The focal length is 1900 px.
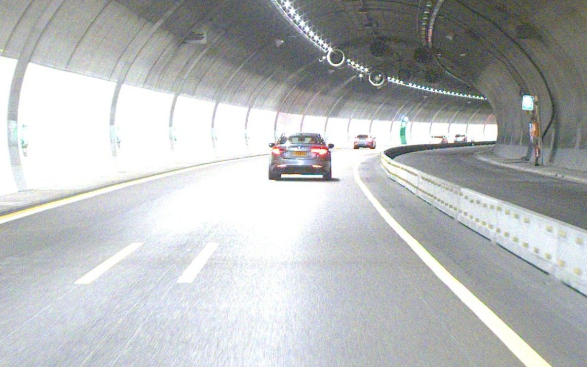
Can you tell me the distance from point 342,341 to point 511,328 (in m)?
1.56

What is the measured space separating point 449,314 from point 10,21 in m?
24.7

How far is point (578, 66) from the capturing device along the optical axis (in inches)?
2943

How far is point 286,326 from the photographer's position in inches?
568

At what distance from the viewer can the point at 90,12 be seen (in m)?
47.4

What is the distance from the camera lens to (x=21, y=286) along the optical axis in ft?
58.7

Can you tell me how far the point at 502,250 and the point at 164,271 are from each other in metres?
5.29

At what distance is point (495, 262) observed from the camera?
2093 centimetres

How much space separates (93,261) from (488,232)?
24.3 ft

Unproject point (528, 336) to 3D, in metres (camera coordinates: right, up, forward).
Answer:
(1.70, -1.09, 13.77)

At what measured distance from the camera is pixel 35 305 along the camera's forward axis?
52.5ft

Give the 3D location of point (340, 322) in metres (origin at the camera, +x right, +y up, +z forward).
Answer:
(0.36, -1.06, 14.66)

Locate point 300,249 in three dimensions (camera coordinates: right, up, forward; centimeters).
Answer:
(8, -81, 2351)

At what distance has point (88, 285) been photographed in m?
18.0

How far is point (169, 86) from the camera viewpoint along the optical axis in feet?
244

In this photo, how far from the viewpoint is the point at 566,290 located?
17676 mm
